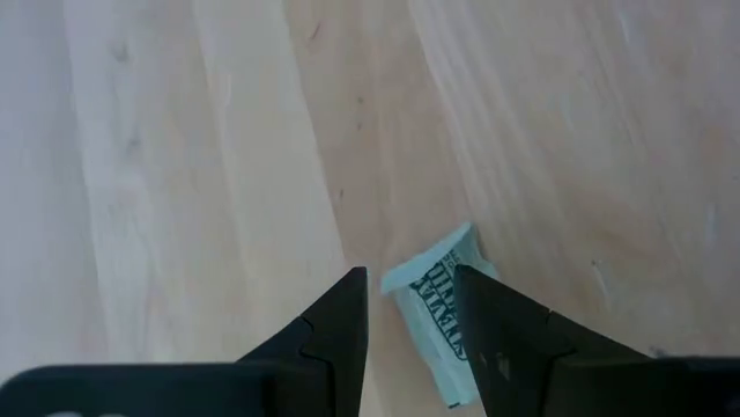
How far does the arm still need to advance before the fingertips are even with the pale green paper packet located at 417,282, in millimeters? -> 9 millimeters
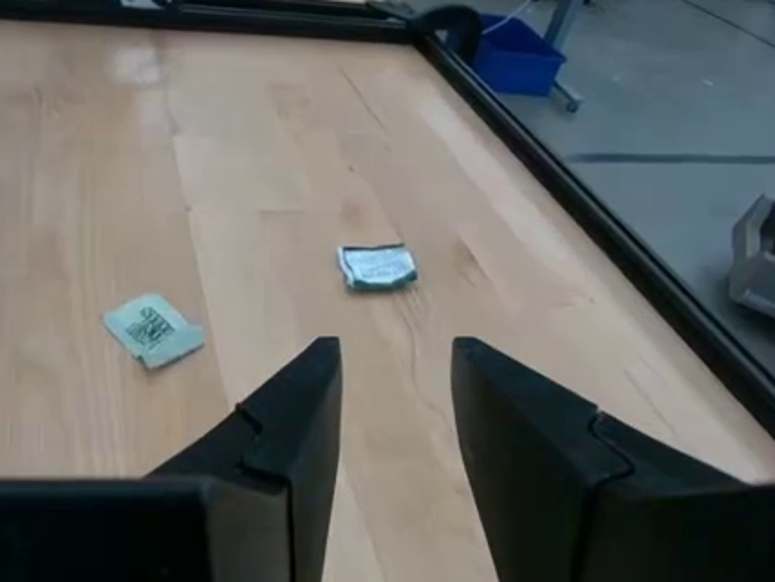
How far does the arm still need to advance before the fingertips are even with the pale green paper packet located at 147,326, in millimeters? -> 177 millimeters
